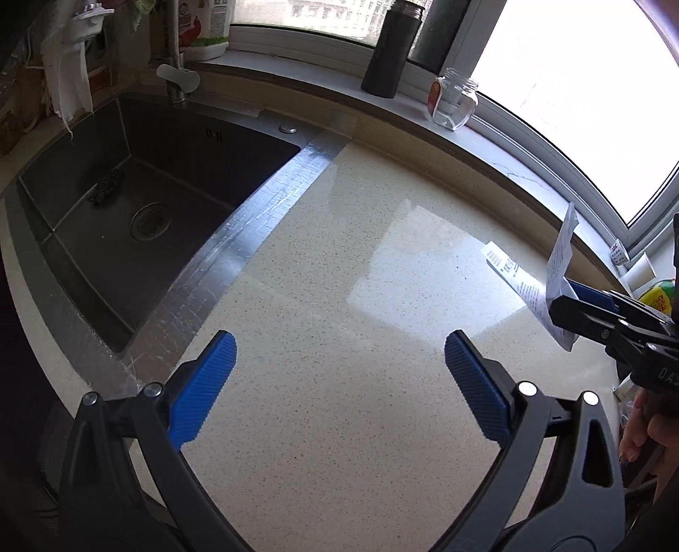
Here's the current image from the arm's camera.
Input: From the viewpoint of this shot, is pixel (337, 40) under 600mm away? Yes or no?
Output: yes
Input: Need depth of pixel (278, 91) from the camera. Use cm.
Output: 36.9
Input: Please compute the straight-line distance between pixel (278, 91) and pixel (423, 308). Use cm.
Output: 40.9
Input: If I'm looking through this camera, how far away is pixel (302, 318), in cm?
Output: 21.4
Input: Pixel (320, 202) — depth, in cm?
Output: 29.1
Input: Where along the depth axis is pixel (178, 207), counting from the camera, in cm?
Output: 48.7
